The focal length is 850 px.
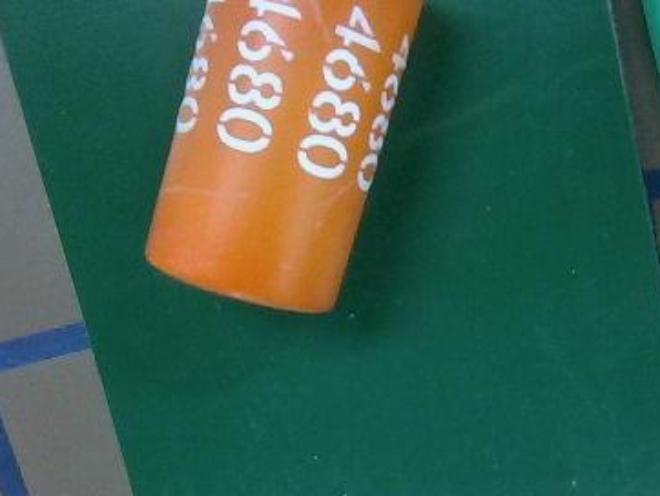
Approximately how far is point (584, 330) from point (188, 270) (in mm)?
103

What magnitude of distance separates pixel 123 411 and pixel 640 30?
0.191 metres

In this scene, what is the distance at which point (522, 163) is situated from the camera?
0.214 metres

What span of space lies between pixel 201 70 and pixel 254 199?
30 millimetres

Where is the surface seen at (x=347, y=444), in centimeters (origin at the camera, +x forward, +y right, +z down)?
(22.5, 0.5, 5.3)

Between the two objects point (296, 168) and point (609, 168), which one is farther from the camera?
point (609, 168)

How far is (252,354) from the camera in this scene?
0.224m

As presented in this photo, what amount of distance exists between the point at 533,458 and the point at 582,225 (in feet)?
0.208

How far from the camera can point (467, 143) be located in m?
0.215

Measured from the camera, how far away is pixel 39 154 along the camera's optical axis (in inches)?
8.76

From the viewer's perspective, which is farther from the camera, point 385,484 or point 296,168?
point 385,484

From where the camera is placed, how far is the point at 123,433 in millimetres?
228

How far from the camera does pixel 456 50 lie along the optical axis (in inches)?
8.37

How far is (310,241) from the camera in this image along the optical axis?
18.7 cm

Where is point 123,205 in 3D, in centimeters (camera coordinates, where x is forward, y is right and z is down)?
(22.3, -5.3, -1.1)

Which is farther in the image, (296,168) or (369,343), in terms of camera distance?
(369,343)

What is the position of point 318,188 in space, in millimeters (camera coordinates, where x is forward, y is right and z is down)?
(185, -2, -13)

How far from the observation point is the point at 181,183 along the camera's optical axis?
0.188m

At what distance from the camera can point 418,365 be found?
22.1cm

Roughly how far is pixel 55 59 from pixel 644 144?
0.593 ft
